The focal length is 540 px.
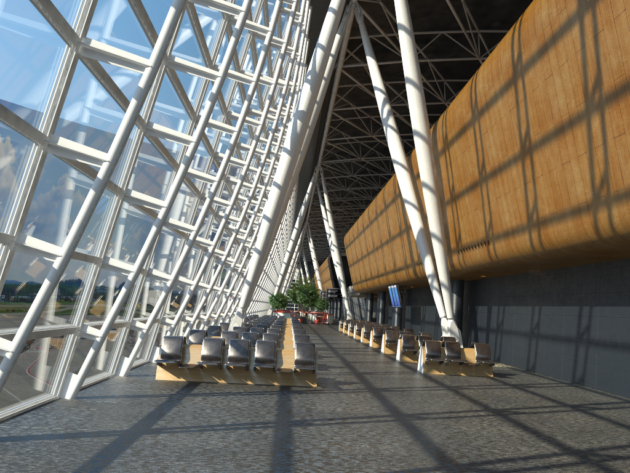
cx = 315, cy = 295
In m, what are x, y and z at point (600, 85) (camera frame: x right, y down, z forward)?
(4.80, -3.53, 9.12)

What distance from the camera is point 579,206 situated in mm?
10456

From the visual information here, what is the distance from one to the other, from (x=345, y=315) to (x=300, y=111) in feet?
142

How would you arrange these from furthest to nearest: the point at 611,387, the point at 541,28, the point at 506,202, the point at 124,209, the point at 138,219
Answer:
the point at 506,202
the point at 611,387
the point at 541,28
the point at 138,219
the point at 124,209

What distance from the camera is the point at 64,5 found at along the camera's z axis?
5.49 meters

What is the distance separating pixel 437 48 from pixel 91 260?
30.4 meters

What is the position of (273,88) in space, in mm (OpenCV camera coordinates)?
(-1075, -5339, 14043)

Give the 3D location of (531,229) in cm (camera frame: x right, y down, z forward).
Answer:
(502, -153, 1260)

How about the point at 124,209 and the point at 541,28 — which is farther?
the point at 541,28

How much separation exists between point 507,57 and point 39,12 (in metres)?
10.2

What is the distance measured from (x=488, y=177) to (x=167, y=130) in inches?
358

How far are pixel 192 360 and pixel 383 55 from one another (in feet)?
92.2

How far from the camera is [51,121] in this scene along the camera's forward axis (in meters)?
5.83

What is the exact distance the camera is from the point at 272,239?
20.3 m

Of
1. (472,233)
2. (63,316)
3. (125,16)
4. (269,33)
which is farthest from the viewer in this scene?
(472,233)

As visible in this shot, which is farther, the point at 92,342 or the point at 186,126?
the point at 186,126

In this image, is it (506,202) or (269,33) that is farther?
(506,202)

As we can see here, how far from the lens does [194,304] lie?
18.5 meters

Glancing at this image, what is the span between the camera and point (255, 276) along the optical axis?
18.5 metres

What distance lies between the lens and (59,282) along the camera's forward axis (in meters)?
7.39

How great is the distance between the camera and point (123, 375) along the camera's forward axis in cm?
1108

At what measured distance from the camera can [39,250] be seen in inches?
229

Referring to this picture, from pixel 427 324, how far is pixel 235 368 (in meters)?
19.5
